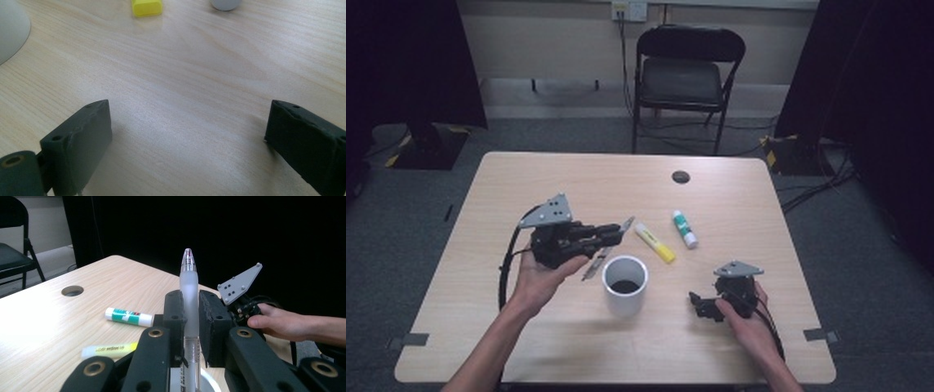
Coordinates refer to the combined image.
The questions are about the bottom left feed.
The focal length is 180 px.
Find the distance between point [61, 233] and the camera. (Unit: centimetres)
153.1cm
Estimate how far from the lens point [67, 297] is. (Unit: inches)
16.5in
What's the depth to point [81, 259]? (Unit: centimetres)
138.7cm
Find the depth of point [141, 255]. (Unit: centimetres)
116.0cm
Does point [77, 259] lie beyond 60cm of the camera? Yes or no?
yes
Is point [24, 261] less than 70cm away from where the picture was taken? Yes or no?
no
